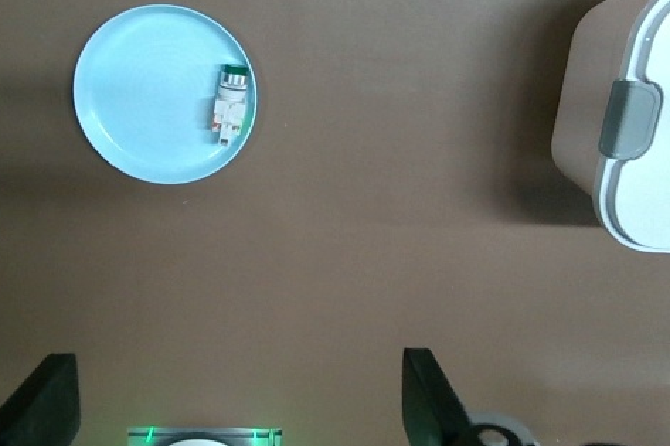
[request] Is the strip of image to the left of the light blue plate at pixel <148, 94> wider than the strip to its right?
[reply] no
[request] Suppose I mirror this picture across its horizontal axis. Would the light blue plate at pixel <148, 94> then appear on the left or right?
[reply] left
